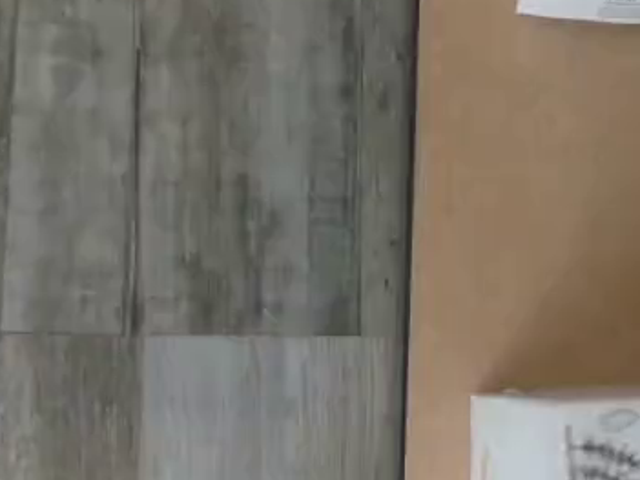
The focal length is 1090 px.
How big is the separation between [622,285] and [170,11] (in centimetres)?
21.0

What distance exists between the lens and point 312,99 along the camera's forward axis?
433 millimetres

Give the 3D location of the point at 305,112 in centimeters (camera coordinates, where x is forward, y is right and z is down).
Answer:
(43.3, -0.6, -5.0)

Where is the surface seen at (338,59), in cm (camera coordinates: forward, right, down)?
(43.5, 0.7, -7.1)

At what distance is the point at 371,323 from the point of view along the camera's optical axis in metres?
0.420

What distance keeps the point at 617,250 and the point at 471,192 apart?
0.050 meters

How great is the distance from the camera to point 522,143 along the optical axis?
35.2cm

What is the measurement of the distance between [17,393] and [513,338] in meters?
0.192

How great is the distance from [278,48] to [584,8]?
0.138 metres

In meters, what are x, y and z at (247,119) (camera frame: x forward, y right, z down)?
(0.433, -0.028, -0.047)

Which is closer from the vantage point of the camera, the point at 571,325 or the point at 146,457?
the point at 571,325

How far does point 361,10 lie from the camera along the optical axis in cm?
43.7

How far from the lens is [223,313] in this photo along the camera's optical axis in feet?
1.386

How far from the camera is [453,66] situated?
357 mm

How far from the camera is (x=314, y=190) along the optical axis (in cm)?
42.8

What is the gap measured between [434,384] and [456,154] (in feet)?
0.243

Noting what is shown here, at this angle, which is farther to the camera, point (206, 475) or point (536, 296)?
point (206, 475)

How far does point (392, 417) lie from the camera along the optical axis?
41.4 cm

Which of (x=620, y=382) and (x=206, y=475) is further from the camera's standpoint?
(x=206, y=475)

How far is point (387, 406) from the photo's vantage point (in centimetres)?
41.5

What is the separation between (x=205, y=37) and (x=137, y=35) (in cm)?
2.6
